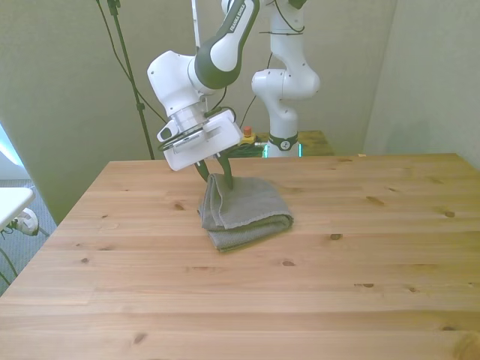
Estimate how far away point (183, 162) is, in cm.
73.8
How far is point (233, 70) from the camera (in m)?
0.627
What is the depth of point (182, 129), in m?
0.683
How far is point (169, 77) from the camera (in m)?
0.651
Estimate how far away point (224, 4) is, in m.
0.724
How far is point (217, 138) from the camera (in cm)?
70.1
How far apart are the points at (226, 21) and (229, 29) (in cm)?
2.2
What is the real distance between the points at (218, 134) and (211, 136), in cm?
2.0
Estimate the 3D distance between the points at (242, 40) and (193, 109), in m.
0.184
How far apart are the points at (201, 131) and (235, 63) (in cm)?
17.2
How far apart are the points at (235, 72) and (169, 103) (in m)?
0.166
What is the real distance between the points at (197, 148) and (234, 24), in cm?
28.5
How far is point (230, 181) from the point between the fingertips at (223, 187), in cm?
3.2
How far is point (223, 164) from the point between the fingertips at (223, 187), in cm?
6.6
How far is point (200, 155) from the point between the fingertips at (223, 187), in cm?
10.3
